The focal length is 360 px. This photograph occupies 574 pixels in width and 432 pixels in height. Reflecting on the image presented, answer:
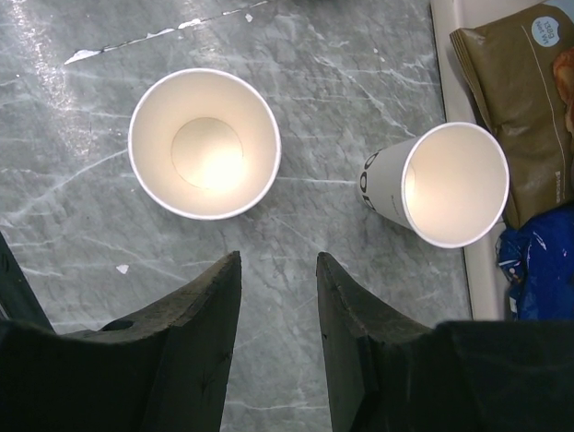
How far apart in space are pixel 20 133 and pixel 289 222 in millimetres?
233

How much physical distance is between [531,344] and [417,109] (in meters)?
0.363

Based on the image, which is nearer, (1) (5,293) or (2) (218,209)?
(2) (218,209)

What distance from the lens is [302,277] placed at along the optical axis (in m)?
0.353

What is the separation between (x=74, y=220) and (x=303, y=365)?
25.2 cm

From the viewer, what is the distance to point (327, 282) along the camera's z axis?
10.9 cm

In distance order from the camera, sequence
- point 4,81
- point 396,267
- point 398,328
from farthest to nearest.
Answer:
point 396,267 > point 4,81 > point 398,328

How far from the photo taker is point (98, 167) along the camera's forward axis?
0.303m

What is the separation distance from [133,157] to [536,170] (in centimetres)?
34.0

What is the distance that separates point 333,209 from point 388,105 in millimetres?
114

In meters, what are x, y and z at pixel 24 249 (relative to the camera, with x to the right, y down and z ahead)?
(-0.217, 0.028, 0.299)

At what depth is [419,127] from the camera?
0.361 metres

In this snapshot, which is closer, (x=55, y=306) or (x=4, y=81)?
(x=4, y=81)

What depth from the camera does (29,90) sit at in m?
0.286

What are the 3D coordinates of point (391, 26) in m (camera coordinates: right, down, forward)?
(0.099, -0.180, 0.341)

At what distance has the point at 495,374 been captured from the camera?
0.030 metres

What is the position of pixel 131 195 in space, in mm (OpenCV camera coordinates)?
(-134, -18, 311)

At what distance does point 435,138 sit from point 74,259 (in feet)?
1.016

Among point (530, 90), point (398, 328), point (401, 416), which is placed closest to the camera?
point (401, 416)

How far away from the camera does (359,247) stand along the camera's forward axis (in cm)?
36.2

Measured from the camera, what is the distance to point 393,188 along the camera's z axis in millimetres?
260

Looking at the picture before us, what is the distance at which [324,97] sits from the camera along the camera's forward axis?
1.103ft

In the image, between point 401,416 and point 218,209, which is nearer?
point 401,416
